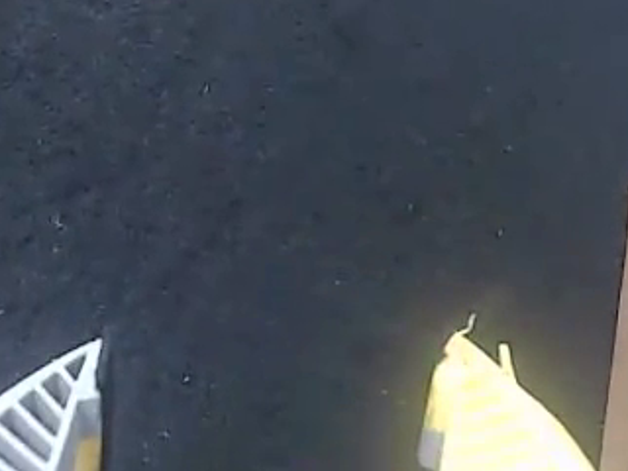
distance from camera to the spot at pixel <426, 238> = 0.231 m
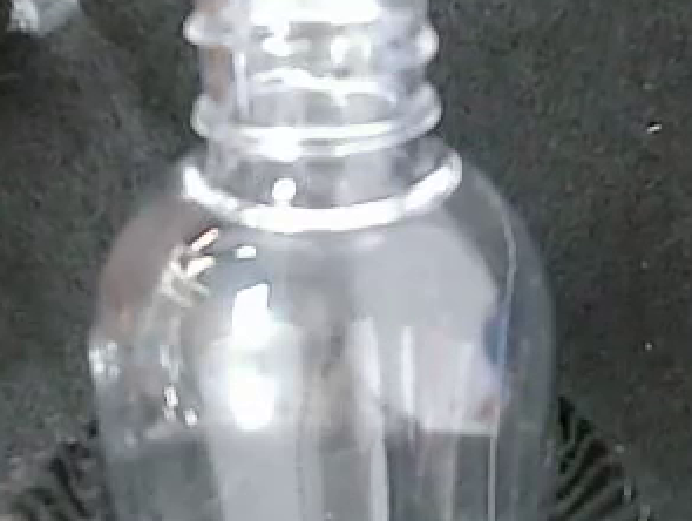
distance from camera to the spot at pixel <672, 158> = 0.148 m
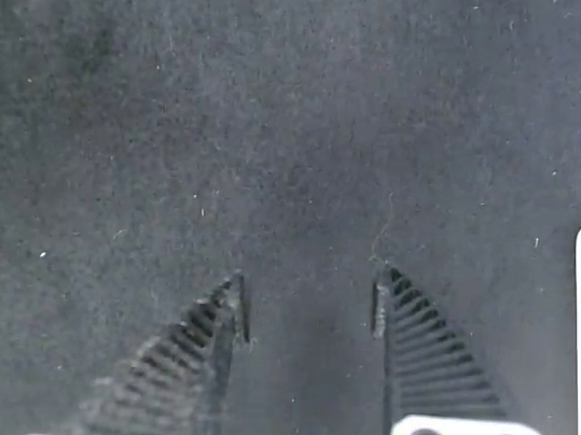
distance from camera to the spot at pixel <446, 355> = 0.097 m
